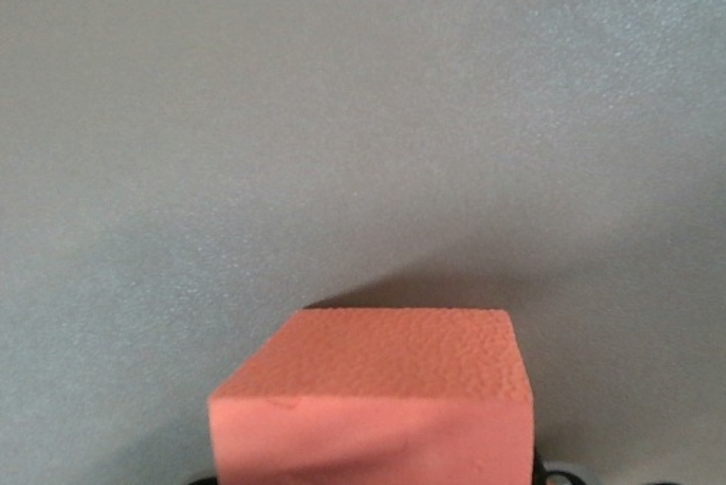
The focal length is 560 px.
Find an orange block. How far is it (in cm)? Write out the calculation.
Position in the image: (371, 435)
Endpoints: (213, 438), (532, 438)
Span in the image = 532 - 213 = 319 px
Actual span ≈ 5.8 cm
Distance = focal length * actual span / span in the image = 560 * 5.8 / 319 = 10.2 cm
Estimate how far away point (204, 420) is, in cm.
16.4
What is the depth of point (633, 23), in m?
0.144
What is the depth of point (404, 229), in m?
0.154
